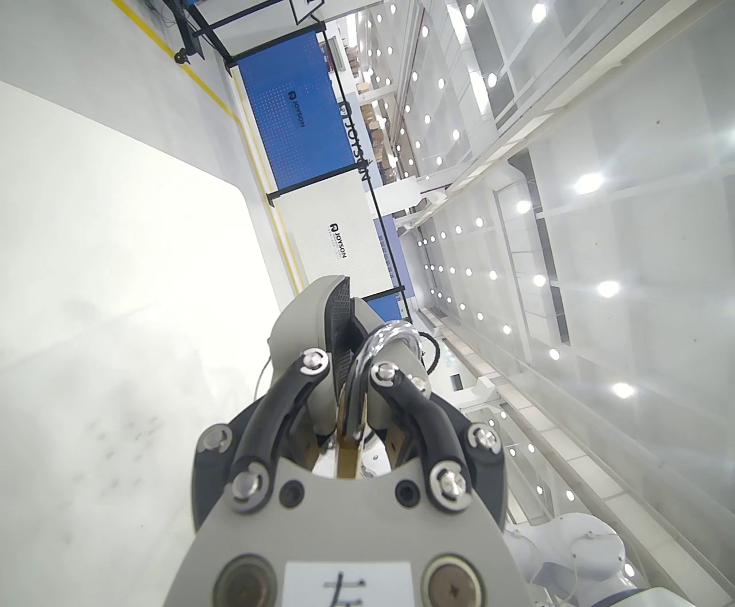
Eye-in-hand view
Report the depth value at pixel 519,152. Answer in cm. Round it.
669cm from the camera.
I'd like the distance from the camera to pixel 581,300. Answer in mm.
It's roughly 6204mm from the lens.
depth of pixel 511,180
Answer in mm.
It's about 6987mm away.
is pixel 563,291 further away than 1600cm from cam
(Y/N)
N
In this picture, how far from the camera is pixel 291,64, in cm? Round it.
Roughly 299cm from the viewpoint.
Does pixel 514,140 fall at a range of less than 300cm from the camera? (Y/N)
N
